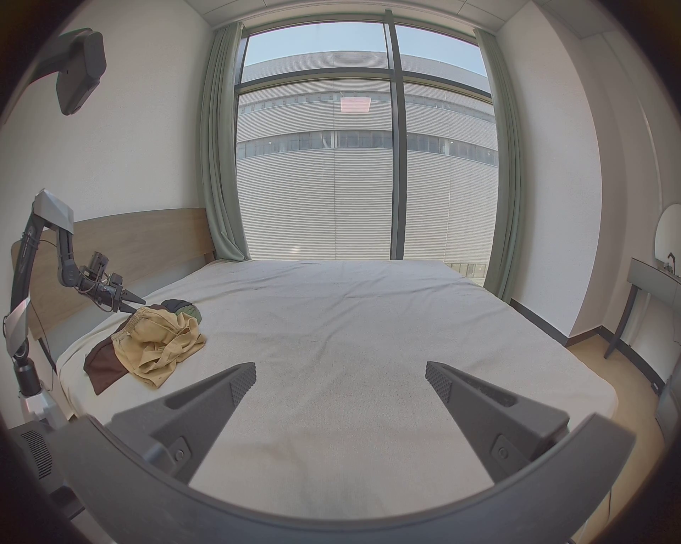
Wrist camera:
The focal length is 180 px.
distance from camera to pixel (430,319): 0.6 m.
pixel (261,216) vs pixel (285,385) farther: Pixel (261,216).
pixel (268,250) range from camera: 1.6 m.
